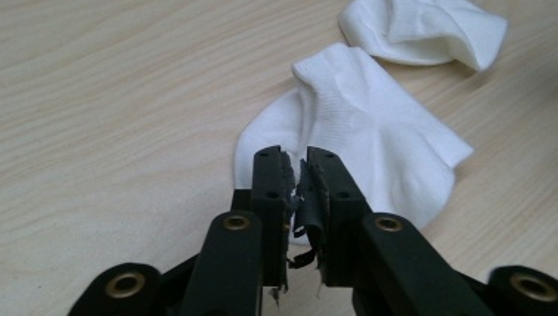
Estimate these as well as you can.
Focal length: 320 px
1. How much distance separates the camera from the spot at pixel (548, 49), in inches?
Approximately 8.8in.
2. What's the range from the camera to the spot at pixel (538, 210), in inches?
Approximately 6.2in.
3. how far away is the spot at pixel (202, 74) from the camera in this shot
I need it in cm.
Approximately 17.7cm.
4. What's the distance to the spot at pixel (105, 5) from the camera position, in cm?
Approximately 19.7cm.
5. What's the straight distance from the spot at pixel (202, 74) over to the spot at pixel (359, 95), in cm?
Approximately 8.5cm.
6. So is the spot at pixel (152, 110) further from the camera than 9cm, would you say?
Yes.
